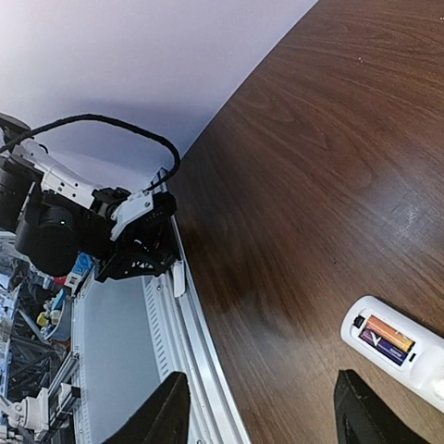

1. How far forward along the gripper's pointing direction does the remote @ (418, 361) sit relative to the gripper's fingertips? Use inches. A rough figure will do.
3 inches.
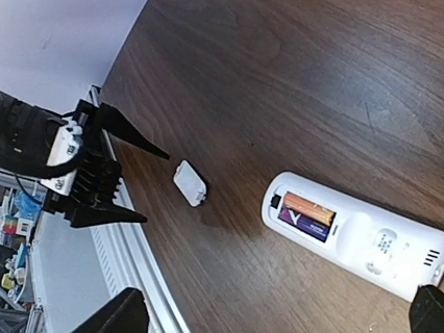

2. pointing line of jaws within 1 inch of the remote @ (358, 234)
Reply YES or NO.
NO.
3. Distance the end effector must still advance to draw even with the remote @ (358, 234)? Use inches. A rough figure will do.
4 inches.
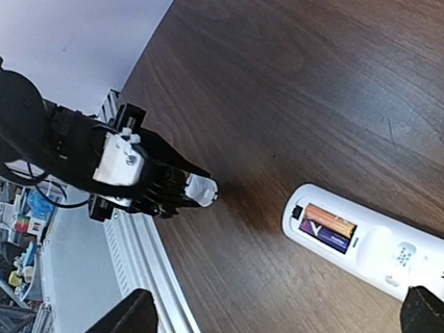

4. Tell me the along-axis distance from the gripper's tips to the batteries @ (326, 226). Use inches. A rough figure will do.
5 inches.
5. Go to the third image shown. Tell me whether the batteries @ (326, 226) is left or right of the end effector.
Right.
